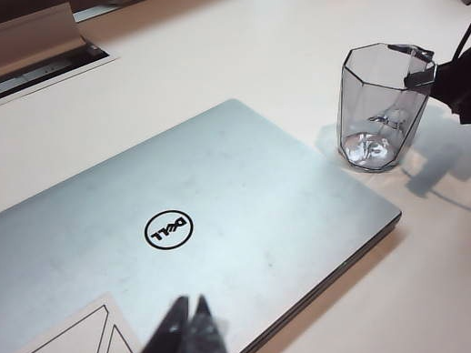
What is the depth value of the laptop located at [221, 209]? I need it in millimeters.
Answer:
Roughly 354 mm.
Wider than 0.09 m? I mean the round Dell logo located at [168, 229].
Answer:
No
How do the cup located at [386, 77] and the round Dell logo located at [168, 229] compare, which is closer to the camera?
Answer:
The round Dell logo is in front.
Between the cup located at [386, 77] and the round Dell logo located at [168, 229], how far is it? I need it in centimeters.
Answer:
About 25.1 cm apart.
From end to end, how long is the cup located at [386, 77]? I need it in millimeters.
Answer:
Approximately 122 mm.
